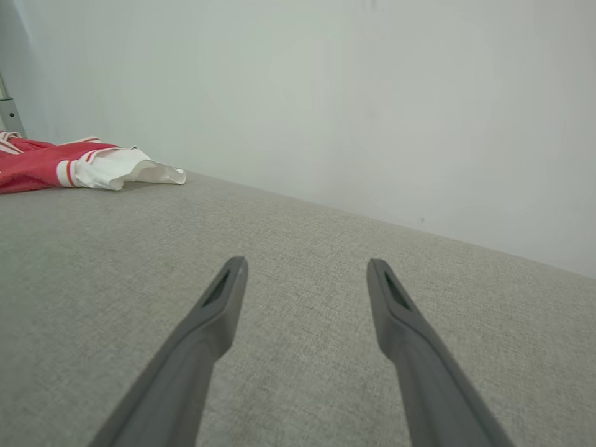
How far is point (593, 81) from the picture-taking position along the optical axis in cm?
36.2

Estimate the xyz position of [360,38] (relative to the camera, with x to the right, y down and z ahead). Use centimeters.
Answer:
(9.9, -29.3, 47.6)

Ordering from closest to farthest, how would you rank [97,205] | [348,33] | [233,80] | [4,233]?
[4,233] → [97,205] → [348,33] → [233,80]

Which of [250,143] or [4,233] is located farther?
[250,143]

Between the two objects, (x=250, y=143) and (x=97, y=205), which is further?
(x=250, y=143)

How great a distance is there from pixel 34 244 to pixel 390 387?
27.1 centimetres

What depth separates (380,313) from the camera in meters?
0.087

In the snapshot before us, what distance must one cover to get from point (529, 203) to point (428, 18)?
1.035 feet

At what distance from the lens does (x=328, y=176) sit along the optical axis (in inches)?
23.78

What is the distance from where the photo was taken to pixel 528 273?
0.255m

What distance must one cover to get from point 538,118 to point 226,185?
0.438 meters

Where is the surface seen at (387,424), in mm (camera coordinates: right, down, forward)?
(39, 88, 130)

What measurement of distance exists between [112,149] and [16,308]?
276 millimetres

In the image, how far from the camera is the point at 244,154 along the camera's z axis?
0.681 meters

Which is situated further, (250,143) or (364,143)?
(250,143)

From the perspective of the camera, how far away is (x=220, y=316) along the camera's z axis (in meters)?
0.079

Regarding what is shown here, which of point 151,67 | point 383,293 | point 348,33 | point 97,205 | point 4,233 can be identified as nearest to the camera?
point 383,293

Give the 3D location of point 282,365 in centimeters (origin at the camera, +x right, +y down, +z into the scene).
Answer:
(-0.8, 7.1, 15.2)

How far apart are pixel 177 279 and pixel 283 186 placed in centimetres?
47.9

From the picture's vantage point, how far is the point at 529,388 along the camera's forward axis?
0.149 metres

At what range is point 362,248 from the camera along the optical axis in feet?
0.853

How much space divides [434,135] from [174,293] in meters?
0.452

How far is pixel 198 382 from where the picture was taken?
69 millimetres
